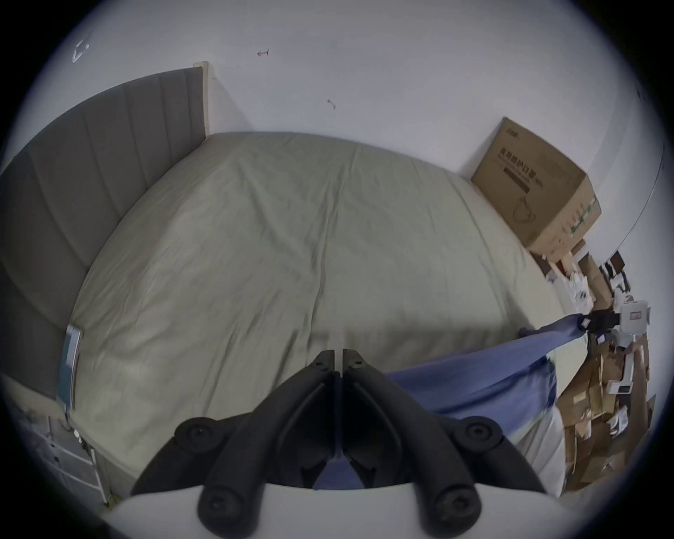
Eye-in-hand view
[request] How far is the spot at (205, 202) from where the picture was taken?
[reply] about 38.7 cm
[request] The spot at (273, 219): less than 25 cm from camera? (yes/no)
[reply] no
[request] Range to the spot at (263, 257)?
[reply] about 33.0 cm
[request] The spot at (238, 218): less than 15 cm from camera? (yes/no)
[reply] no
[request] camera to the spot at (204, 288) distance pls
[reply] about 27.0 cm
[request] Tell me the distance between the camera and the spot at (189, 284).
[reply] about 26.8 cm
